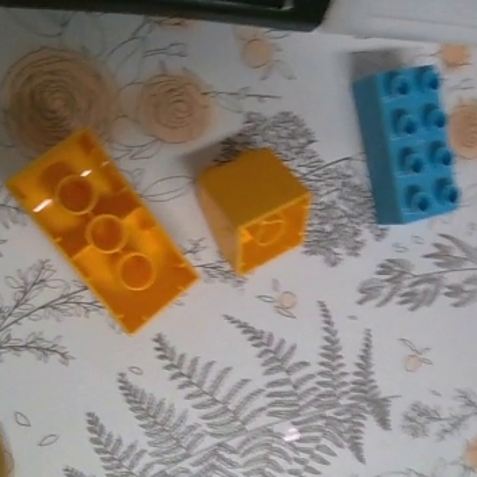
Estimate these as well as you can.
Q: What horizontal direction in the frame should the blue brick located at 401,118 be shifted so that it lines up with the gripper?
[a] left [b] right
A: a
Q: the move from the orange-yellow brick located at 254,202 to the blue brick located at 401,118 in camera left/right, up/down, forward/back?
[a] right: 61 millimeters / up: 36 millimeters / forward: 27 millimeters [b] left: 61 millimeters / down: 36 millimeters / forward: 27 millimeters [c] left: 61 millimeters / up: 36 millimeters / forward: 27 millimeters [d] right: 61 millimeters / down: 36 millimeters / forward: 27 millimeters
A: a
